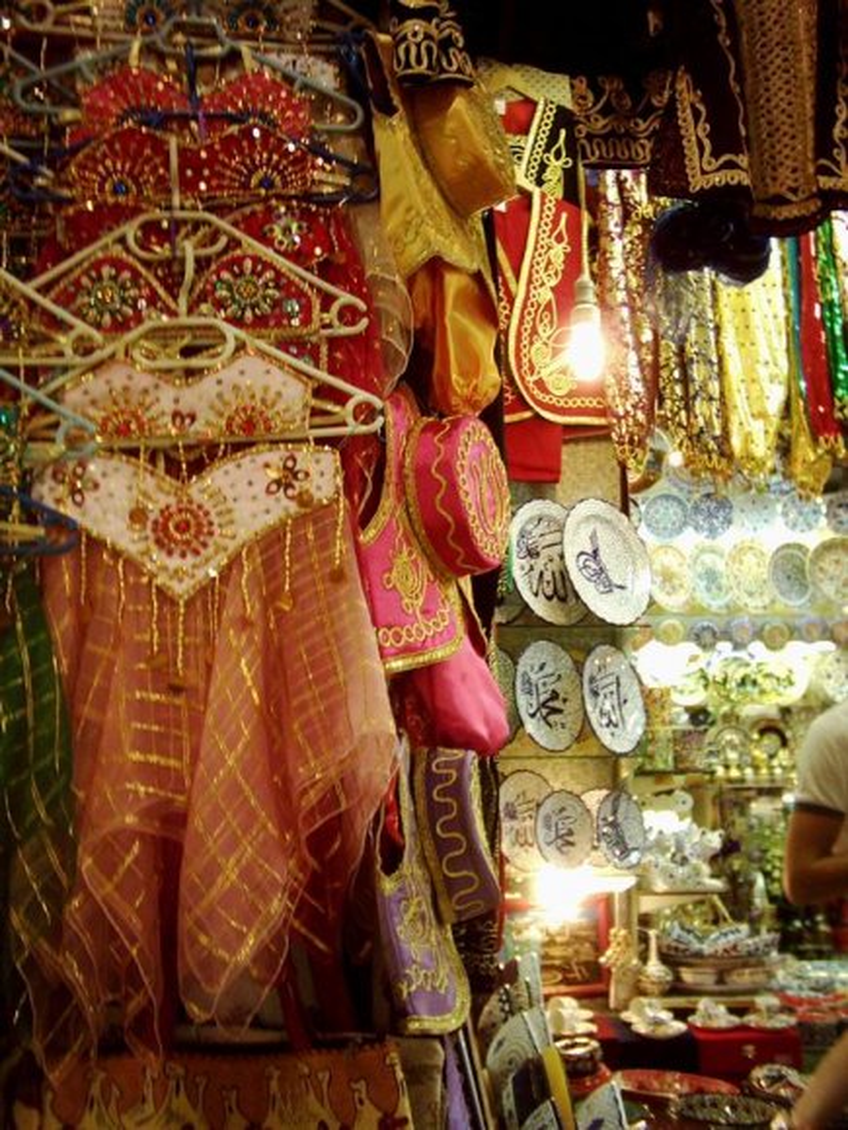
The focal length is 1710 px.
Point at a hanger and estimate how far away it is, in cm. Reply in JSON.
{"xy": [172, 47], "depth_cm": 183.7}
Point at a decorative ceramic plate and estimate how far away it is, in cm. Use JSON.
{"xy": [607, 562], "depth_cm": 336.3}
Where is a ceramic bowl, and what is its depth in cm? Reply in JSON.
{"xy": [724, 1111], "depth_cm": 267.7}
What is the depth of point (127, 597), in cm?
171.2
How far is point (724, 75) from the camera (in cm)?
211.9
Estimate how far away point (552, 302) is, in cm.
322.8
